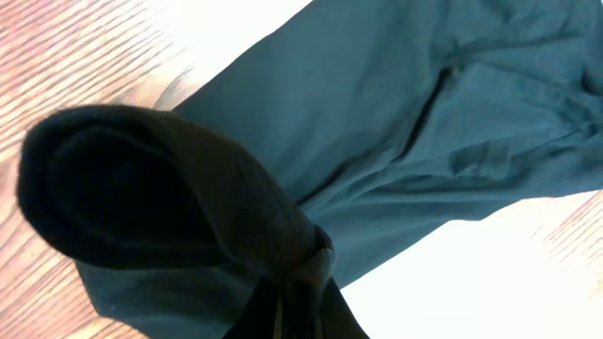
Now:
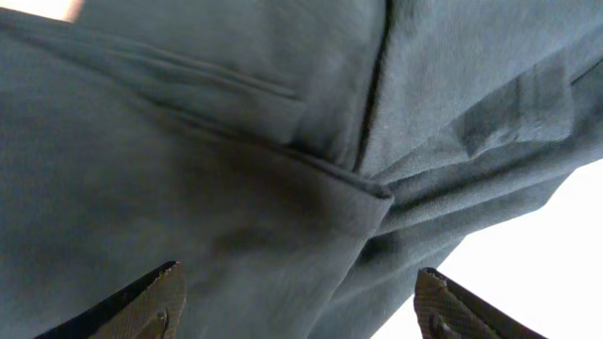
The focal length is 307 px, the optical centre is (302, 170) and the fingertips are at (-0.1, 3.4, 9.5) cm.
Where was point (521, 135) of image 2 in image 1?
[482, 171]
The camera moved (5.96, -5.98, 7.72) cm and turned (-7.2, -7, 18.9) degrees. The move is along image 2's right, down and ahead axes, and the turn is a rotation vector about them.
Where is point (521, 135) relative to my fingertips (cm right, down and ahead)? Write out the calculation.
Same point in image 1: (482, 171)
Lens distortion: small
Corrected for the turn = (482, 171) rotated by (7.2, 7, -18.9) degrees = (523, 60)
Parallax in y = 60 − 135 = -75 px
Pixels from centre = 60 − 170 = -110 px
Depth = (focal length × move down − pixels from centre × move ahead) ÷ parallax = (307 × (-5.98) − (-110) × 7.72) ÷ (-75) = (-1835.86 − (-849.2)) ÷ (-75) = -986.66 ÷ (-75) = 13.2 cm
Right of the camera = (x − centre x) × depth ÷ focal length = (521 − 302) × 13.2 ÷ 307 = 9.4 cm
Down from the camera = (y − centre y) × depth ÷ focal length = (135 − 170) × 13.2 ÷ 307 = -1.5 cm
Offset = (right, down, depth) − fingertips = (9.4, -1.5, 13.2) − (-0.1, 3.4, 9.5) = (9.5, -4.9, 3.7) cm
Would the fingertips close on that exact spot? no
